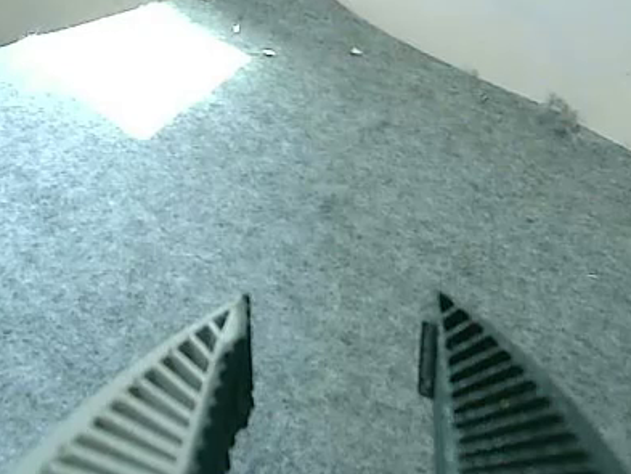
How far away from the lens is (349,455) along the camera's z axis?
0.910 feet

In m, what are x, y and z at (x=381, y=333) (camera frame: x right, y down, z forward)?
(0.029, 0.043, 0.325)

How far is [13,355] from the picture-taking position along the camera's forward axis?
0.959 feet

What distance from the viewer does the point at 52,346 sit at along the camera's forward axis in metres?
0.299

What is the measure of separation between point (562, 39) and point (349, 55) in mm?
150

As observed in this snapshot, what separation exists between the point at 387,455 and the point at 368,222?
0.138m

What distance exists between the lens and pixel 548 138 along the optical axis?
47.7cm

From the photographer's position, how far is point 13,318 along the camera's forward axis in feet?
1.004

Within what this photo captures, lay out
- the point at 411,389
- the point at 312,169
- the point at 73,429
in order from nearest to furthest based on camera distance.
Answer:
the point at 73,429, the point at 411,389, the point at 312,169

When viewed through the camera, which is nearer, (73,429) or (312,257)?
(73,429)

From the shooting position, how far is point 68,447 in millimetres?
95

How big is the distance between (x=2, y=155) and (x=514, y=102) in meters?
0.335

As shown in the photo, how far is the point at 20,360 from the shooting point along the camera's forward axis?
29.1 centimetres

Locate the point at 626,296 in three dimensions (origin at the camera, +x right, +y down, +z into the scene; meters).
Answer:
(0.158, 0.030, 0.368)

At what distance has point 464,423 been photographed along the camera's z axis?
102 millimetres

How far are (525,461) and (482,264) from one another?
28.4 cm

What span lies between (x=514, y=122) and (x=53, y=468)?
0.441 m

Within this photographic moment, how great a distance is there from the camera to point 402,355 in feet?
1.042

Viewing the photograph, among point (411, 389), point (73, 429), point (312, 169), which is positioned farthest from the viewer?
point (312, 169)

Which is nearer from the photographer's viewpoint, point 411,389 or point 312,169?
point 411,389

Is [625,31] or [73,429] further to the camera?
[625,31]

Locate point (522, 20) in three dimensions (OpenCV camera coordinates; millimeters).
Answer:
(142, -149, 488)

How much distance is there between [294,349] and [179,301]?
0.057m
